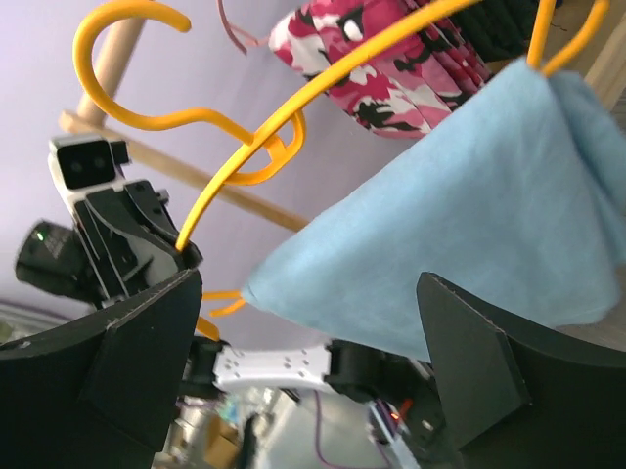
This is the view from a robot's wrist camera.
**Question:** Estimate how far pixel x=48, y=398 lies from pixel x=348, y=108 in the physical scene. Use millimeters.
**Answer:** It comes to 602 mm.

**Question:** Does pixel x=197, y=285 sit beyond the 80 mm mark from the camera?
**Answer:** yes

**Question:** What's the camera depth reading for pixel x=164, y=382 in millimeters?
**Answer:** Roughly 113 mm.

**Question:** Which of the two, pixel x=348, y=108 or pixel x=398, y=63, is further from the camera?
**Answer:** I think pixel x=348, y=108.

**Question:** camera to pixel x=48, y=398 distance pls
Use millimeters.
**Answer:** About 64 mm from the camera.

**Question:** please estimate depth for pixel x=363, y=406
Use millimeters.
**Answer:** Close to 687 mm.

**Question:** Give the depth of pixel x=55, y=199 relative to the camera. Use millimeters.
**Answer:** Pixel x=55, y=199 sits about 676 mm away.

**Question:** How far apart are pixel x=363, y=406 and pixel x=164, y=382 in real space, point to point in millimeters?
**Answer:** About 647 mm.

